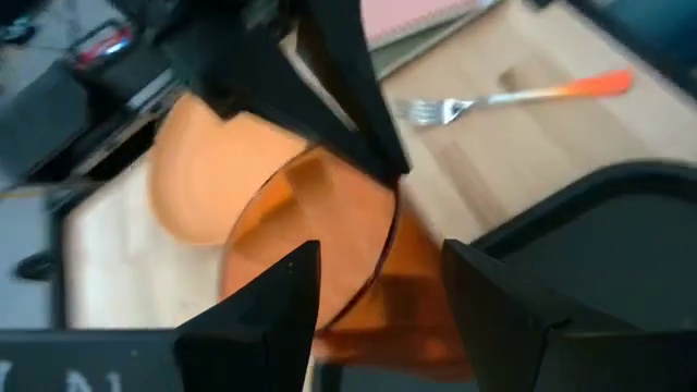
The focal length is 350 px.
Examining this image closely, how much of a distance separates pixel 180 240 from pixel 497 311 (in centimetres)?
43.0

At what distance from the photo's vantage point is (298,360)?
8.0 cm

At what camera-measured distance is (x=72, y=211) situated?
0.571 meters

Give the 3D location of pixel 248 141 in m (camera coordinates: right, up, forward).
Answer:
(-0.130, 0.074, 0.449)

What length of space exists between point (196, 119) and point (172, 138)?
0.044 metres

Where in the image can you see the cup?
[328,240]

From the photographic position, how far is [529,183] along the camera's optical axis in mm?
300

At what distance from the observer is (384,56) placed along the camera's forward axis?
400 millimetres

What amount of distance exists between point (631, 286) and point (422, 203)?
16.9cm

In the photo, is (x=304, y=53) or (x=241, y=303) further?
(x=304, y=53)

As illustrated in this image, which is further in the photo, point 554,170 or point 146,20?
point 554,170

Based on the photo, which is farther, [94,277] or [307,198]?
[94,277]

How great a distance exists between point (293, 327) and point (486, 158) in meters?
0.290

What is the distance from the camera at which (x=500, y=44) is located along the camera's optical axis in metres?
0.354

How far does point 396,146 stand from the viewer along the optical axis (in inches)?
5.13

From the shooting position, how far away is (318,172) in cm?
15.2

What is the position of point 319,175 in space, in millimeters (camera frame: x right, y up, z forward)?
(-14, 10, 153)

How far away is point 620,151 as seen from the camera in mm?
279
